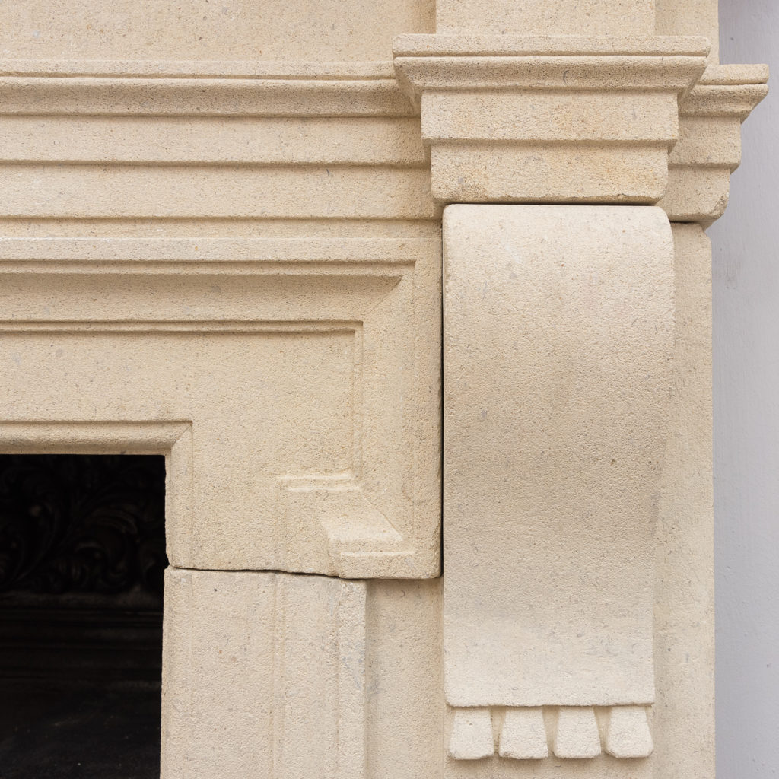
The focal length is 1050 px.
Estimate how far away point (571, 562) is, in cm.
73.2
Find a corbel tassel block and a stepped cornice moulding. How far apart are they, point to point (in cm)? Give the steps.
Corbel tassel block: at (556, 458), depth ≈ 71.6 cm
Stepped cornice moulding: at (548, 115), depth ≈ 72.0 cm
Difference in the image plane ≈ 23.6 cm
Depth difference = 72.0 − 71.6 = 0.4 cm
Straight-line distance = √(difference in the image plane² + depth difference²) = √(23.6² + 0.4²) = 23.6 cm
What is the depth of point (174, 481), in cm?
77.2
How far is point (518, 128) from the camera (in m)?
0.72
